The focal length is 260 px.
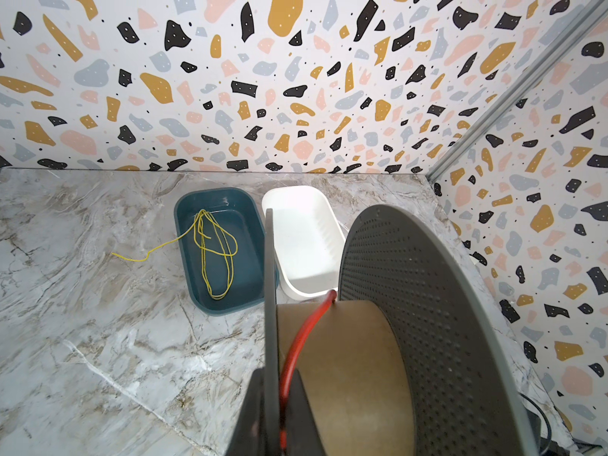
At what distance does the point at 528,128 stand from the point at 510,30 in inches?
9.24

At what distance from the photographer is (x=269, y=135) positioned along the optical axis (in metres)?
0.621

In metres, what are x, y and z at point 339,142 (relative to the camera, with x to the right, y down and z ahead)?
(0.092, -0.212, 0.707)

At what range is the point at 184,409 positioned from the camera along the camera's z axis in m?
0.379

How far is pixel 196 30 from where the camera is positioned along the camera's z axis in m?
0.410

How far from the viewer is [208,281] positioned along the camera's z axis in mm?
478

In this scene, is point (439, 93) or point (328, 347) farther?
point (439, 93)

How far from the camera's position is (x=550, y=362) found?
68.2 cm

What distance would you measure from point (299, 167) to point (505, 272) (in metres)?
0.636

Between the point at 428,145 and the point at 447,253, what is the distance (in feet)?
2.700

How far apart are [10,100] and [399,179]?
0.917 m

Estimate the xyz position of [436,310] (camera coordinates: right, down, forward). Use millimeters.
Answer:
(51, 31, 105)

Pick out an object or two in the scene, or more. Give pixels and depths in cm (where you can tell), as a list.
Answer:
- thin yellow wire (203, 253)
- blue tub (182, 213): 49.0 cm
- cardboard core (346, 375): 11.7 cm
- red cable (301, 335)

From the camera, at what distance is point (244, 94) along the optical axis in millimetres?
521

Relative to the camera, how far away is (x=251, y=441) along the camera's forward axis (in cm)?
6.1

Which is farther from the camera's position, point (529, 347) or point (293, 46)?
point (529, 347)

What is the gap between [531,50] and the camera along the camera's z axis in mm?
646
